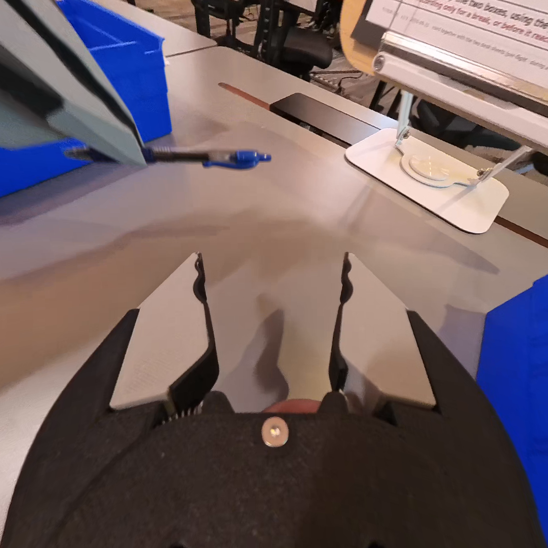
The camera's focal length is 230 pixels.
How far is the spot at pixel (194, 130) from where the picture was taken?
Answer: About 35.4 centimetres from the camera.
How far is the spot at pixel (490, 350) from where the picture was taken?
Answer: About 20.0 centimetres from the camera.
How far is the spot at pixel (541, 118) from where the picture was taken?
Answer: About 19.3 centimetres from the camera.
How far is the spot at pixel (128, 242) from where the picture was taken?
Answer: About 23.1 centimetres from the camera.
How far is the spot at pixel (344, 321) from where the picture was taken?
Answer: About 8.3 centimetres from the camera.
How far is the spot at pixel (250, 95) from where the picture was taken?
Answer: About 44.3 centimetres from the camera.
